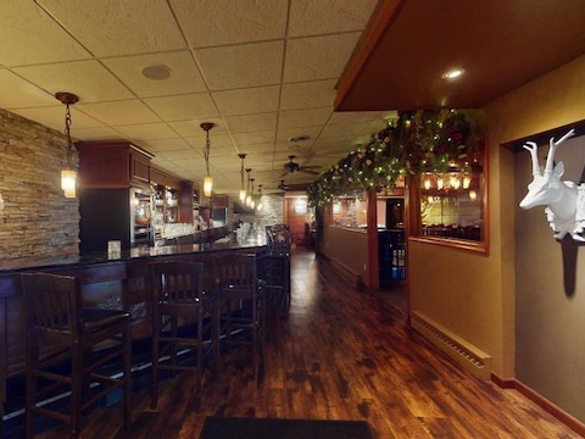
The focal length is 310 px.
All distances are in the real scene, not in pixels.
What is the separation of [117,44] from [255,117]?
176 centimetres

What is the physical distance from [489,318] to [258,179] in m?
6.96

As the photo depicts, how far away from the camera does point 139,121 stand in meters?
3.42

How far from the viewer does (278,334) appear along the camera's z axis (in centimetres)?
370

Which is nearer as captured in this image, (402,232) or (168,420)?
(168,420)

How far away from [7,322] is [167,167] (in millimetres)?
4990

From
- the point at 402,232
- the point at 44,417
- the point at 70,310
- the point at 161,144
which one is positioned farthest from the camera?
the point at 402,232

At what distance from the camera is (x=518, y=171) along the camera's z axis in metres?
2.76

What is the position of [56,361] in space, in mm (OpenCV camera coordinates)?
(-1456, 875, 1736)

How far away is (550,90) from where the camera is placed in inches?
91.6

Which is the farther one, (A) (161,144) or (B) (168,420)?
(A) (161,144)

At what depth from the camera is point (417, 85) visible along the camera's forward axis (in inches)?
97.6

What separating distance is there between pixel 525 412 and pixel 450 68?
250cm

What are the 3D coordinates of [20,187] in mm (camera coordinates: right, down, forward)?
(-3038, -361, 3091)

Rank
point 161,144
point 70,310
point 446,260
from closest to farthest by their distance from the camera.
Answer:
1. point 70,310
2. point 446,260
3. point 161,144

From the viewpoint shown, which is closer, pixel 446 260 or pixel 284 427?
pixel 284 427

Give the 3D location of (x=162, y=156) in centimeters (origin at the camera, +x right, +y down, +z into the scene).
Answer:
(-237, -114, 533)

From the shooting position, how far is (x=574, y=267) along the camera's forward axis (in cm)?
231

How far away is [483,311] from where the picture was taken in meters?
2.98

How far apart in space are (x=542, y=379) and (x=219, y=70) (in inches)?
133

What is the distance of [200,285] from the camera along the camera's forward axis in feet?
7.52

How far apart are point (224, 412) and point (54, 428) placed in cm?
116

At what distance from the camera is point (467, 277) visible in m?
3.17
